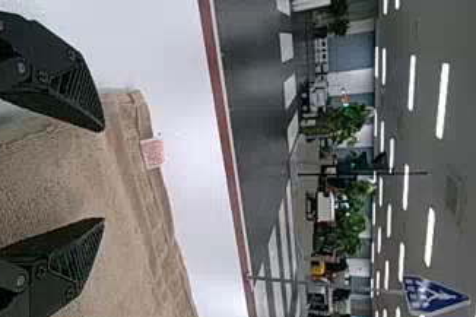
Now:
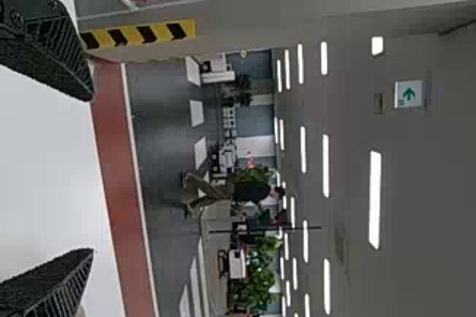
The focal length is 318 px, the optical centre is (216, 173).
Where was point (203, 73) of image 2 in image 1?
[294, 1]
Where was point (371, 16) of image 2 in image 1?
out of view
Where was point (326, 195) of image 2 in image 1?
[439, 137]
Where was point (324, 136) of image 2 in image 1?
[444, 67]
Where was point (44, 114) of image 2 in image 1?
[159, 38]
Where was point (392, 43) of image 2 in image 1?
out of view
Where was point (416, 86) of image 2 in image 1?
out of view
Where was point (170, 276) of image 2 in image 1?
[259, 218]
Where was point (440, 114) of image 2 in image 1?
out of view
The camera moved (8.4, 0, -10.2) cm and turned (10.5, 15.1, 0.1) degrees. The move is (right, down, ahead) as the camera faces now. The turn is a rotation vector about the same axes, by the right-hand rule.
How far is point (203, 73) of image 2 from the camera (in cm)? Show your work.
In image 1: (294, 1)
Lens distortion: small
With the camera's turn undone = (294, 1) rotated by (-10.5, -15.1, -0.1) degrees = (206, 74)
Shift in x = 206 - 203 = 3 px, too small to triangulate
Depth by eye ≈ 884.8 cm
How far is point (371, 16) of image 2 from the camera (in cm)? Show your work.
In image 1: out of view, so can't triangulate
Depth by eye ≈ 191.4 cm
